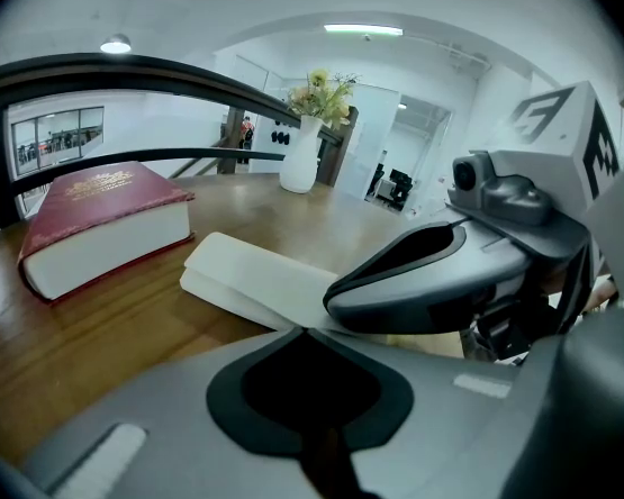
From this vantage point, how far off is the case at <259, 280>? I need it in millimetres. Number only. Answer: 132
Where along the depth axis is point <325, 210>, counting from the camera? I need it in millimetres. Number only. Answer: 385
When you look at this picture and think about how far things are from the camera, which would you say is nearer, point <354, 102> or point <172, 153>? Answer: point <172, 153>
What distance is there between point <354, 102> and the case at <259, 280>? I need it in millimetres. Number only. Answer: 3560
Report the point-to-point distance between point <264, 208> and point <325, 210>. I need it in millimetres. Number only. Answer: 146
